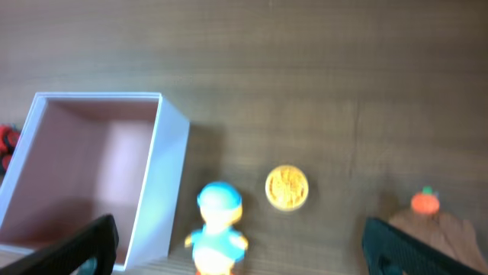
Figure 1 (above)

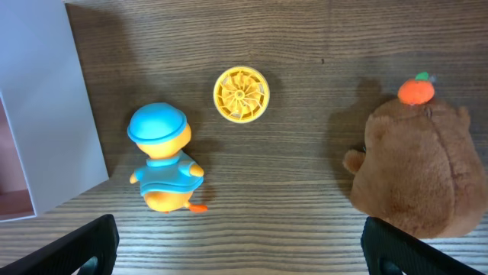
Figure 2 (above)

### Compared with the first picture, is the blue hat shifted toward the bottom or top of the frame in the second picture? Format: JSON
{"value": "top"}

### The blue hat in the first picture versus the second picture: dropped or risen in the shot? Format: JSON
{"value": "dropped"}

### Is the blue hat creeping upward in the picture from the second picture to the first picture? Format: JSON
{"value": "no"}

